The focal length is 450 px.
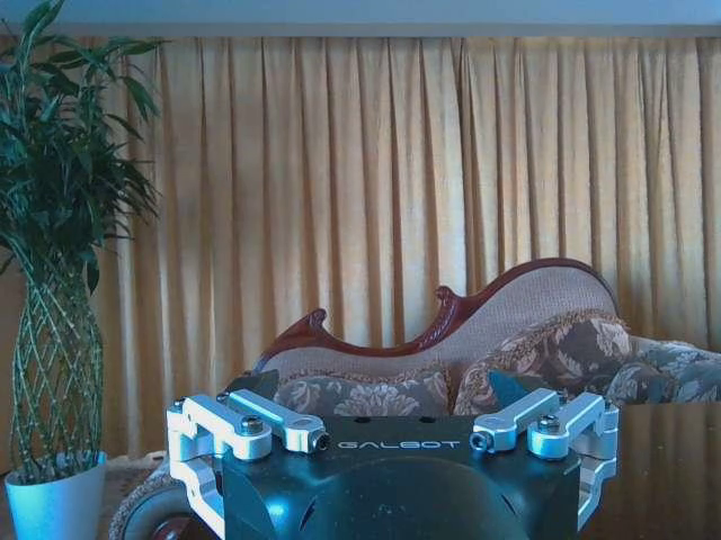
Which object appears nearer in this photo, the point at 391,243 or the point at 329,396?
the point at 329,396

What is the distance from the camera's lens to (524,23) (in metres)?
2.294

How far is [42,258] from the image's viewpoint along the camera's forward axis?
1.674 m

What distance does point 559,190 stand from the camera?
259.4cm

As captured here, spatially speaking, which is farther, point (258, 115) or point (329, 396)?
point (258, 115)

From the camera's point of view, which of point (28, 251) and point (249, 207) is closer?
point (28, 251)

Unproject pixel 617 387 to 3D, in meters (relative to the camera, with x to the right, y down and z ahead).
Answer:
(0.915, 0.399, 1.573)

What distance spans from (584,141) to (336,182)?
148.4 centimetres

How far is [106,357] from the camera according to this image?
238.6cm

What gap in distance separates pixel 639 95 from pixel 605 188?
0.598 metres

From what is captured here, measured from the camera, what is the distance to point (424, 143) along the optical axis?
249.9 centimetres

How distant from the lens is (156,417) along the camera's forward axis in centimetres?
240.7

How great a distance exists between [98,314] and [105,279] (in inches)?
7.48

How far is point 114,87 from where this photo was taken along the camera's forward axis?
7.707 feet

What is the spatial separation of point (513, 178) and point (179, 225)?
1.905m

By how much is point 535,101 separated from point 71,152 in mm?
2363

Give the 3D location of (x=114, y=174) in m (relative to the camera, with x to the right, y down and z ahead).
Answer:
(-0.979, -0.401, 1.742)

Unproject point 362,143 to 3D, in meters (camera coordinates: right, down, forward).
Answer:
(0.001, -0.742, 2.475)

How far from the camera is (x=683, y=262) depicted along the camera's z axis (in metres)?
2.638

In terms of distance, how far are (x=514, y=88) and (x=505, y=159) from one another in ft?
1.369

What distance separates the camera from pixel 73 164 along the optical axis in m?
1.663
